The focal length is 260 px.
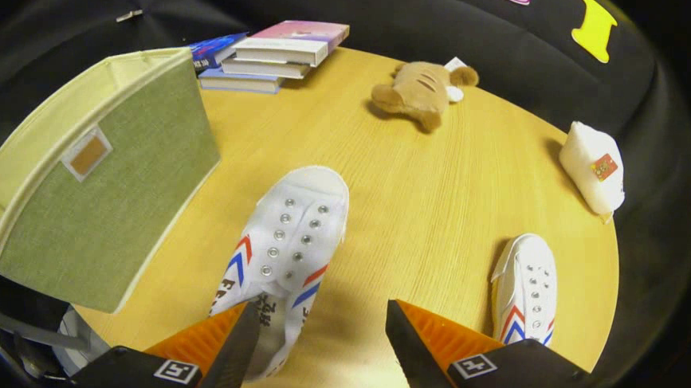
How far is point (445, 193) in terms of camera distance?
0.311 metres

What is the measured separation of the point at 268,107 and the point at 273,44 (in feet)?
0.444

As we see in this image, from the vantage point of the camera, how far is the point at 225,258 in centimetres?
23.1

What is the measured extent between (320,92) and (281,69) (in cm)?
8.5

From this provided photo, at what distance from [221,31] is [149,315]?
984mm

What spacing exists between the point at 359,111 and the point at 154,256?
14.59 inches

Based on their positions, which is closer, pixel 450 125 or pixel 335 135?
pixel 335 135

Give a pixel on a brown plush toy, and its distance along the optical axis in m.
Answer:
[420, 93], 0.368 m

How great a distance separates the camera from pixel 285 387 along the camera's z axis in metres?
0.158

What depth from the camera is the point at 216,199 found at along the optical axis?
0.901ft

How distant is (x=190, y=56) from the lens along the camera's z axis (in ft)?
0.578

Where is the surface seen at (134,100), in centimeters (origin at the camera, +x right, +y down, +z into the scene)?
(-15.8, -8.5, 13.9)

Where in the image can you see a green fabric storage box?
(102, 177)

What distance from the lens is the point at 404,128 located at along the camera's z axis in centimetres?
38.5

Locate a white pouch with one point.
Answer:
[594,167]

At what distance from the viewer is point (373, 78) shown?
48.9cm

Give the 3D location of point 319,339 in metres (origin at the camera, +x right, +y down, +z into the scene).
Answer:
(-0.020, 0.144, 0.192)

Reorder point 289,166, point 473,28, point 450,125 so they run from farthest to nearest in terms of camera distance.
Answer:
point 473,28
point 450,125
point 289,166

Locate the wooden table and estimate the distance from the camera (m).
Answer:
(436,185), 0.317 m

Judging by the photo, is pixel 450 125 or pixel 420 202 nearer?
pixel 420 202

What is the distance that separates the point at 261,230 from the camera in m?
0.193
